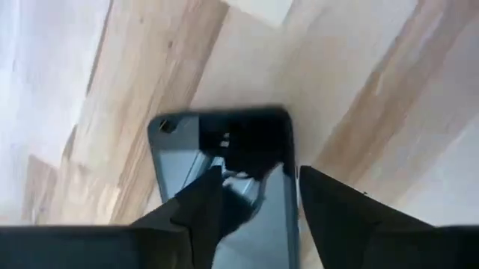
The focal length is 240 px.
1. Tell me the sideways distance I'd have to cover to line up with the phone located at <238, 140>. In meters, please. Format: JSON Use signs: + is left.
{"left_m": 0.01}
